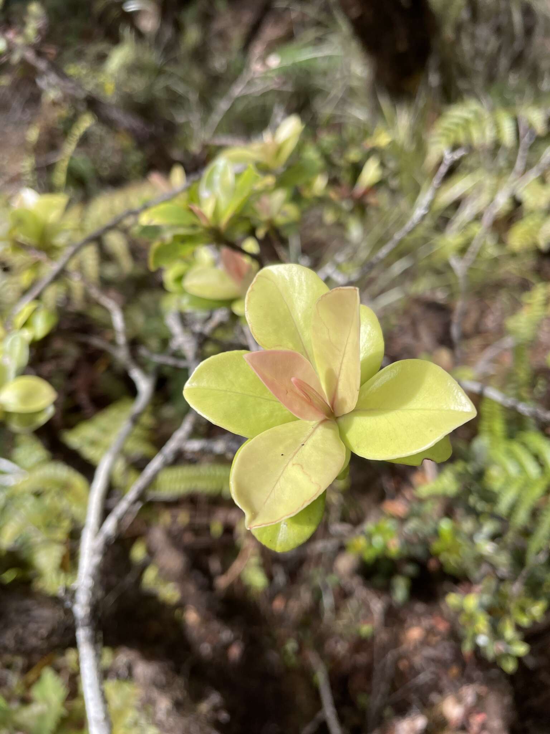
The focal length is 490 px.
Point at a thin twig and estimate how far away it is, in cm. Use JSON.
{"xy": [92, 238], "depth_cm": 28.9}
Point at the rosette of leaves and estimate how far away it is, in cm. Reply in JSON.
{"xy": [317, 401], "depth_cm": 16.7}
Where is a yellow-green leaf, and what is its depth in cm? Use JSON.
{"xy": [404, 411], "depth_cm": 15.3}
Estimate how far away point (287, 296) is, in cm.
16.8
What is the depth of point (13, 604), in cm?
40.1
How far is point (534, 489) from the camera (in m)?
0.347
